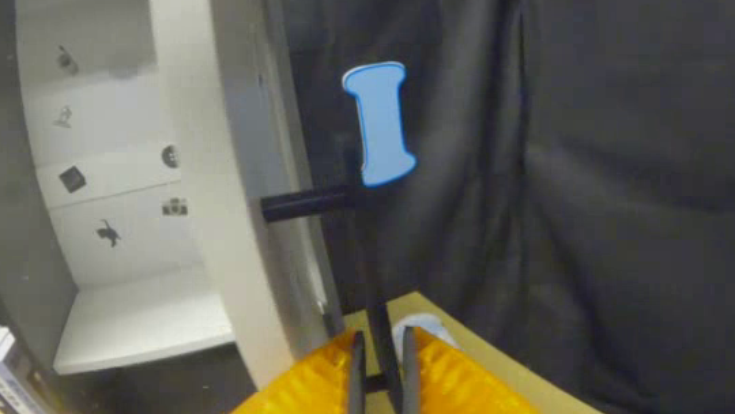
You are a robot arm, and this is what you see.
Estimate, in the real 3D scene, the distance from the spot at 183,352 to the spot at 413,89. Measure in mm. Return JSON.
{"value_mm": 800}
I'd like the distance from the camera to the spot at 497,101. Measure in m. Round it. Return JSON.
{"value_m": 1.08}
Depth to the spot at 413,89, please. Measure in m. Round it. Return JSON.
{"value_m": 0.99}
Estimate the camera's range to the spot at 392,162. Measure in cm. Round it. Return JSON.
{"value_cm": 104}
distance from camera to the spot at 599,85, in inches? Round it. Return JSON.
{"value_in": 34}
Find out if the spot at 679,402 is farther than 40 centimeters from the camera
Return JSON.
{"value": true}
